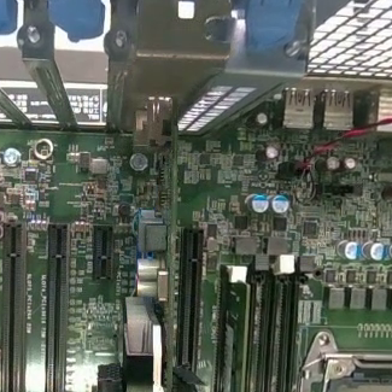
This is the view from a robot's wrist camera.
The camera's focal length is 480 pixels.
I'm checking: the surface at (41, 156) further than 100mm from the camera? Write 1 for yes and 0 for no. 1
How far does the surface at (213, 175) sit from the motherboard at (317, 215)? Roughly 54mm.
Measure how far the CPU socket at (372, 390) and the surface at (41, 156) are from each other. Roughly 195mm.
Tell me the distance from the camera to the CPU socket at (372, 390). Roughly 240mm.
For this image, determine the depth of the motherboard at (317, 215). Roughly 237mm.
Distance of the surface at (198, 373) from the lens? Roughly 224mm.
